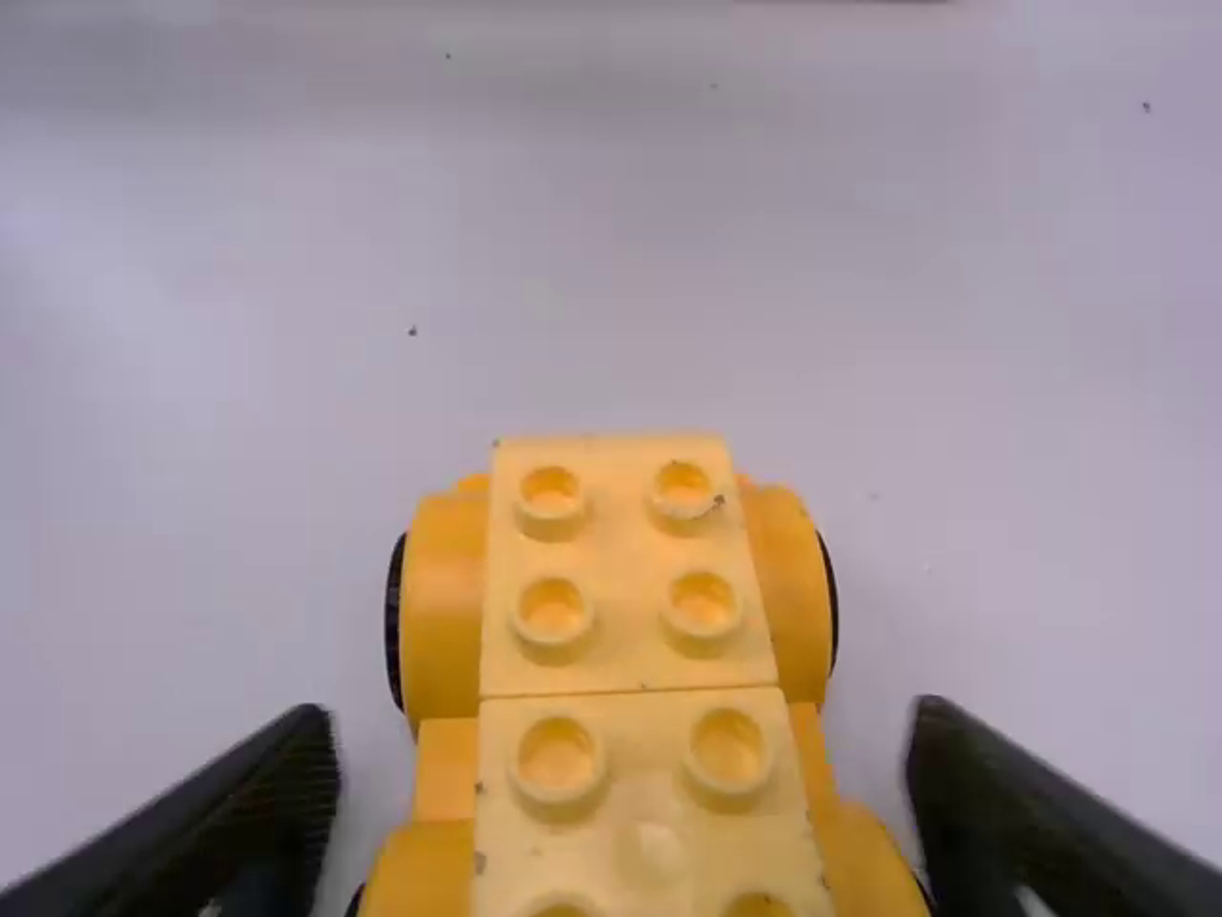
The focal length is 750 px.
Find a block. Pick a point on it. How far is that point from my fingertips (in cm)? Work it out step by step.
Where the fingertips would meet: at (618, 742), depth ≈ 9.5 cm
Block: at (621, 587), depth ≈ 8.2 cm
Ahead = object depth − fingertip depth = 8.2 − 9.5 = -1.3 cm
Right of the fingertips ≈ 0.0 cm
Down from the fingertips ≈ -2.2 cm
Total distance = √(ahead² + right² + down²) = √((-1.3)² + 0.0² + (-2.2)²) = 2.6 cm
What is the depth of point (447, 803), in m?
0.079
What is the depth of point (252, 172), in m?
0.226
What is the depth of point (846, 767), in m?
0.112
